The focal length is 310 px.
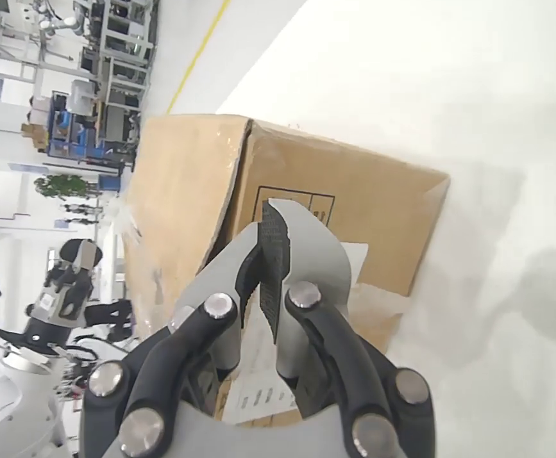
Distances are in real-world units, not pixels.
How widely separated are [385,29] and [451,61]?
82 millimetres

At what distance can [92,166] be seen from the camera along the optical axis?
5712 millimetres

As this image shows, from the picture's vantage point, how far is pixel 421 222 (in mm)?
218

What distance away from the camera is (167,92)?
143.60 inches

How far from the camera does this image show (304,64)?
36.6cm

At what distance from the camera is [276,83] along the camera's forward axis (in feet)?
1.379

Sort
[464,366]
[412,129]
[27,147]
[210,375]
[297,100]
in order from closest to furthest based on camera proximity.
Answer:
1. [210,375]
2. [464,366]
3. [412,129]
4. [297,100]
5. [27,147]

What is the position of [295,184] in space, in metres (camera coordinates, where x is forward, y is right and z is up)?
(0.154, 0.007, 0.022)

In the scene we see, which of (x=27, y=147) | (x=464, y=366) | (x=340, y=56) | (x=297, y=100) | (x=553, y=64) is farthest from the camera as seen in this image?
(x=27, y=147)

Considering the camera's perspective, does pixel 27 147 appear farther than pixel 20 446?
Yes

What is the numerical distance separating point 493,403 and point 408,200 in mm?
139

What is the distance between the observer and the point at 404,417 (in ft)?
0.219

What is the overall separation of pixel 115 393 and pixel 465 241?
21.8 centimetres

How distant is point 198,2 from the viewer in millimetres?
2808

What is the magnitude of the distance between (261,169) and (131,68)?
5542 mm

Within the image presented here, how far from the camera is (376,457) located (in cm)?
5.5

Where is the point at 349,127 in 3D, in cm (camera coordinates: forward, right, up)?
(30.2, 6.8, 10.0)

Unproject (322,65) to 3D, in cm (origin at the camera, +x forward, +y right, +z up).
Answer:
(33.8, 4.8, 18.2)

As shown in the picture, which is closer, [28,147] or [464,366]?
[464,366]

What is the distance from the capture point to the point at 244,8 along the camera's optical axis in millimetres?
1970

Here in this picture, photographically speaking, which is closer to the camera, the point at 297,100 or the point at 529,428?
the point at 529,428

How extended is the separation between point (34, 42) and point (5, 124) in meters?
1.555

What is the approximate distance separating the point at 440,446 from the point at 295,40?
1.449ft
